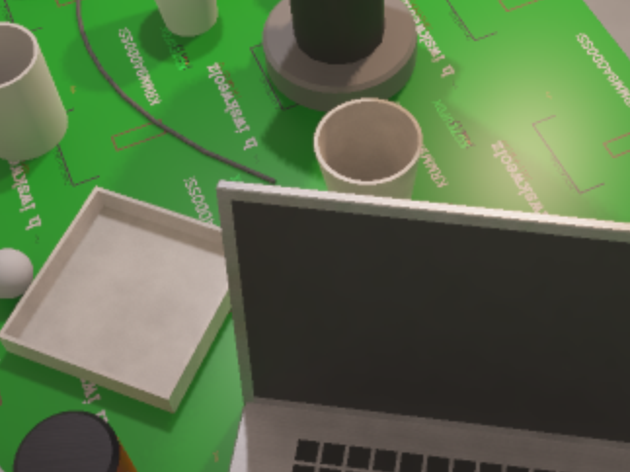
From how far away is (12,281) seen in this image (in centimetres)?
88.5

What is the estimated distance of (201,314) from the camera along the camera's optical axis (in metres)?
0.888

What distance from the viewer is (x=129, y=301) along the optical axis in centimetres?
89.9

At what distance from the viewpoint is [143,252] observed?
924 millimetres

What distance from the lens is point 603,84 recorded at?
0.989 meters

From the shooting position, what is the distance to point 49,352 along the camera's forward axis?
2.804ft

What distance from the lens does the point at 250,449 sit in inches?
32.04

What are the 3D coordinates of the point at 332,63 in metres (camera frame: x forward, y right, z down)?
(0.977, 0.015, -0.153)

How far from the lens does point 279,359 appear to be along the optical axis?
789 mm

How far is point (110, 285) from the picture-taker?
90.9 cm
